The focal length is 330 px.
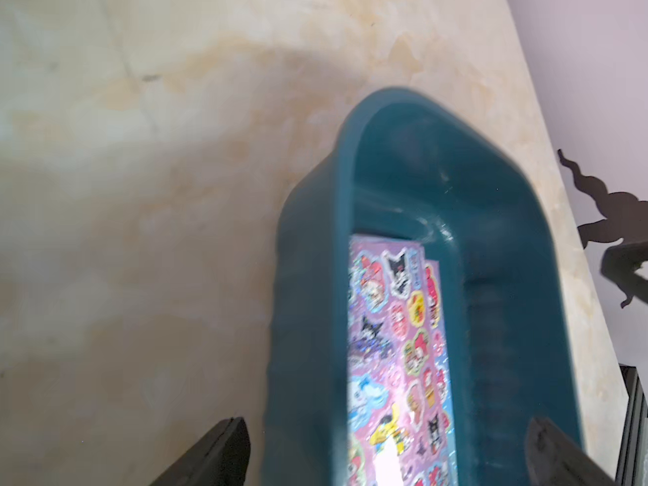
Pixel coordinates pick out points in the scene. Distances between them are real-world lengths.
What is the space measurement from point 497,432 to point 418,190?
0.466 feet

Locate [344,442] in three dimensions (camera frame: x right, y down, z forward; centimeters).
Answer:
(0.6, 4.7, 8.2)

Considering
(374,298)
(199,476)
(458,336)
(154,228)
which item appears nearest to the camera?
(199,476)

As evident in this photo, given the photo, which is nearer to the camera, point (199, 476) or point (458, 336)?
point (199, 476)

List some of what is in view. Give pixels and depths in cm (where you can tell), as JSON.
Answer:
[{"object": "wall", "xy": [307, 327]}, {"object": "stickers", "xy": [386, 350], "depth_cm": 16.0}]

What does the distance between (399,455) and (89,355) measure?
0.431ft

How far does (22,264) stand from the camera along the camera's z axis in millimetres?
105

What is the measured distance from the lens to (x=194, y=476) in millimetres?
78

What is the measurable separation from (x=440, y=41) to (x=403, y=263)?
20.0 centimetres

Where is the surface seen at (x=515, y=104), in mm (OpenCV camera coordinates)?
(218, -148, 349)

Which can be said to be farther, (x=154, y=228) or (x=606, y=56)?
(x=606, y=56)

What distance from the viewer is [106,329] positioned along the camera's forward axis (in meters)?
0.11

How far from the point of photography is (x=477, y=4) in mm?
333

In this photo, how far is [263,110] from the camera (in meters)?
0.16

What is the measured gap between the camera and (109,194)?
119 mm

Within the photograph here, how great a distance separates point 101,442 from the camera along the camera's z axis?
0.348 feet

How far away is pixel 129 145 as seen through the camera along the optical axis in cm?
12.4
